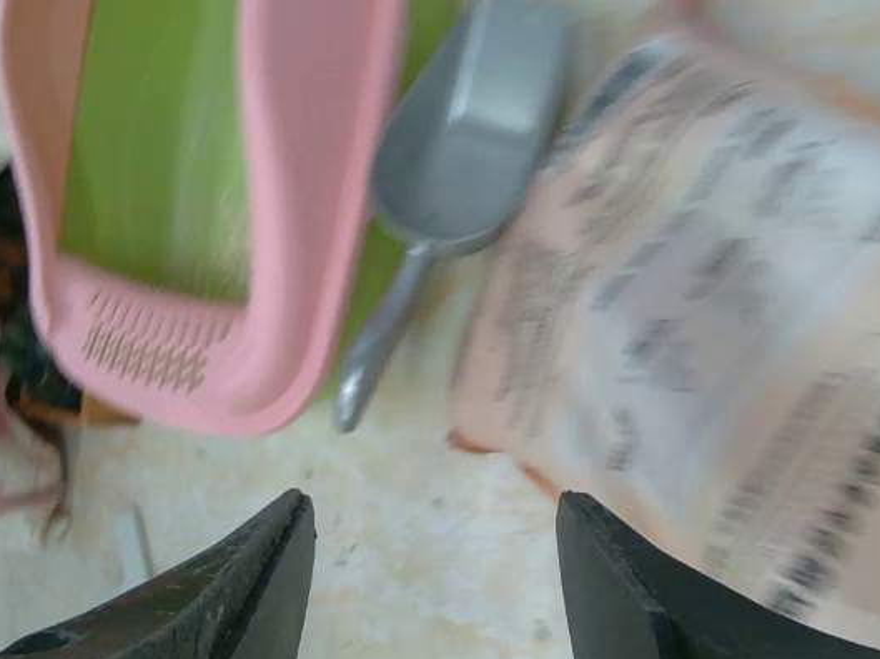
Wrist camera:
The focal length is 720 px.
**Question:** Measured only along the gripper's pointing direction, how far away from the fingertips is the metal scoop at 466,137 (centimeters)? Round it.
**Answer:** Estimated 28 cm.

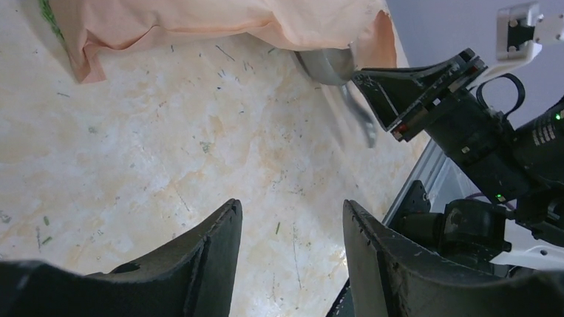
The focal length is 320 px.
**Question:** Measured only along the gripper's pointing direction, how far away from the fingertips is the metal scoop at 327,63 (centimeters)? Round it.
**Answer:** Estimated 25 cm.

